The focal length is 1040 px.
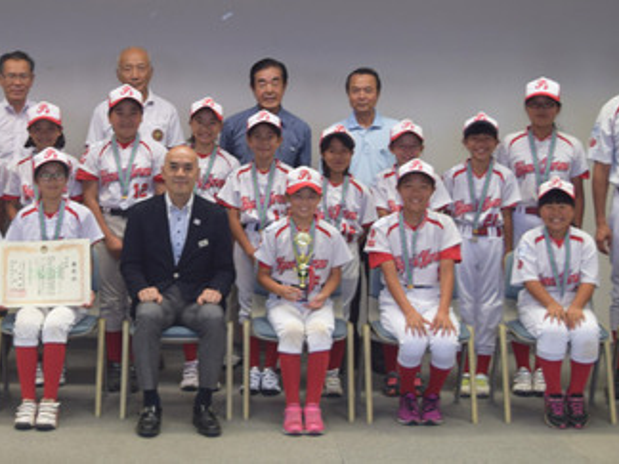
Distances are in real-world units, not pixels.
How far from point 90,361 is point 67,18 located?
2.26 metres

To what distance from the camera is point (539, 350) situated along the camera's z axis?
519 cm

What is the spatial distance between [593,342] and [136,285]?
7.32 feet

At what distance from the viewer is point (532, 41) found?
6958 millimetres

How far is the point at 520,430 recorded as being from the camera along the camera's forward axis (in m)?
5.07

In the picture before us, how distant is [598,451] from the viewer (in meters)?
4.77

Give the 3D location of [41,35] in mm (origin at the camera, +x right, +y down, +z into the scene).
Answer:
(-1768, -1300, 6727)

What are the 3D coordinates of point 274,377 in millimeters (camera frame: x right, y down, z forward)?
(-192, 783, 5619)

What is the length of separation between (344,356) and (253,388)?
571 mm

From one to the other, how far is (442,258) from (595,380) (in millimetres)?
1051

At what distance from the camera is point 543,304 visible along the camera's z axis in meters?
5.31

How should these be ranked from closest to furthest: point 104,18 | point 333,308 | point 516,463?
point 516,463 → point 333,308 → point 104,18

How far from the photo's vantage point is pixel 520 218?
19.3 feet

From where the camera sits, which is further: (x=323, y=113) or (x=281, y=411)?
(x=323, y=113)

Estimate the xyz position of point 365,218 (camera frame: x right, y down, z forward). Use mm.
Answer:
(301, -72, 5688)

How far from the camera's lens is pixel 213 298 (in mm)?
5041

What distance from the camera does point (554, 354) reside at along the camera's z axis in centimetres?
516

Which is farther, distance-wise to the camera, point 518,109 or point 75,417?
point 518,109

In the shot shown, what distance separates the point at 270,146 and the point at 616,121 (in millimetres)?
1890

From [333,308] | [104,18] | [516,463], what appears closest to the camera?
[516,463]

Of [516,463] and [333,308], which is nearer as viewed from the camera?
[516,463]

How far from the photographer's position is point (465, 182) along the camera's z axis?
5723mm

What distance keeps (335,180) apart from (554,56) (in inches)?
85.4
